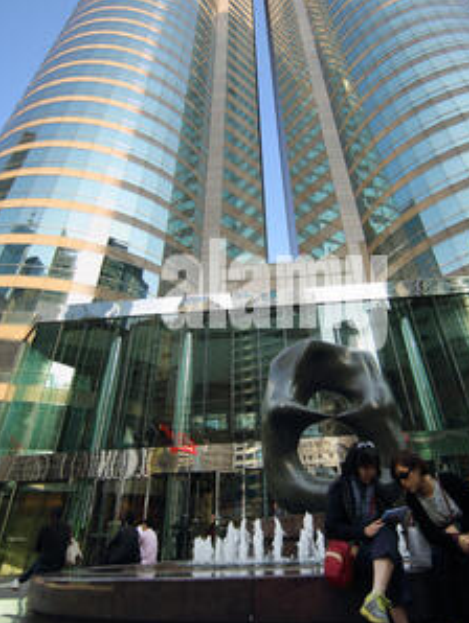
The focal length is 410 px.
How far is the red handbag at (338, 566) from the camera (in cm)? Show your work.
Edge pixels: (341, 540), (337, 586)
True span: about 33.5 cm
Span in the image = sqrt((341 - 337)^2 + (586 - 540)^2) = 46 px
Distance = focal length * true span / span in the image = 410 * 33.5 / 46 = 298.6 cm
